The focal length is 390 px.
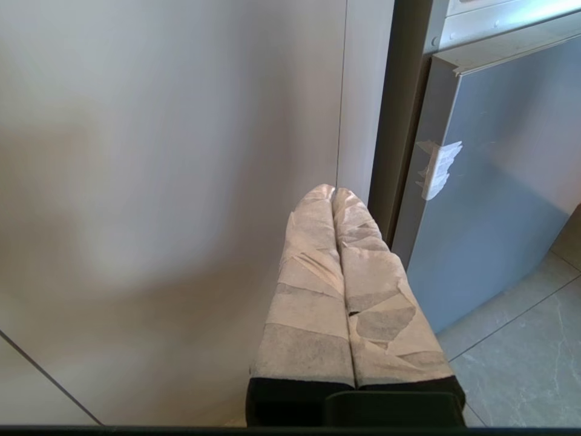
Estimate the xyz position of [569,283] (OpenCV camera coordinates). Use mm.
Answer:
(809, 191, 1153)

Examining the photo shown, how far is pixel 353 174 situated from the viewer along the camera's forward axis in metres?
0.596

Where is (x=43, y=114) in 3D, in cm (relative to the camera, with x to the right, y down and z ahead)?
(-20.7, -8.7, 33.6)

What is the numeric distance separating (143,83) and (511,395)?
1035 millimetres

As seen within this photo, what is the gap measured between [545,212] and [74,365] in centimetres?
95.4

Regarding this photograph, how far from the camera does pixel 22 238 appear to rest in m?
0.393

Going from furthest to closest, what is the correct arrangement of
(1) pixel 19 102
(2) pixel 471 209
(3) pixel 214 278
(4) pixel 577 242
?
(4) pixel 577 242
(2) pixel 471 209
(3) pixel 214 278
(1) pixel 19 102

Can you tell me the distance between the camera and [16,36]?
29.6 centimetres

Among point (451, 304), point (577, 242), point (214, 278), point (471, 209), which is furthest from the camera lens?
point (577, 242)

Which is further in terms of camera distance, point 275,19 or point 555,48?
point 555,48

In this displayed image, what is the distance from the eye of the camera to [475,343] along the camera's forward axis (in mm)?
1036

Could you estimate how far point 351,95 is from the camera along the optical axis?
0.501m

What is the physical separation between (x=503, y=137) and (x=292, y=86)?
34.1cm

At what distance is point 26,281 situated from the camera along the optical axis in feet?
1.393

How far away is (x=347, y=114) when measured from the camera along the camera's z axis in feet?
1.691

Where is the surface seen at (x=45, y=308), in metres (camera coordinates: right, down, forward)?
(-0.281, 0.103, 0.458)

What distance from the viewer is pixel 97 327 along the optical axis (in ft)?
1.703

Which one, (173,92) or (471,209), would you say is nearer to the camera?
(173,92)

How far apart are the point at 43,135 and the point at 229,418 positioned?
780 millimetres

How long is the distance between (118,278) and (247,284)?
0.659ft

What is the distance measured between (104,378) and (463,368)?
824mm

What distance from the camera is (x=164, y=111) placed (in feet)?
1.277

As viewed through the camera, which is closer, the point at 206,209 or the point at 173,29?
the point at 173,29
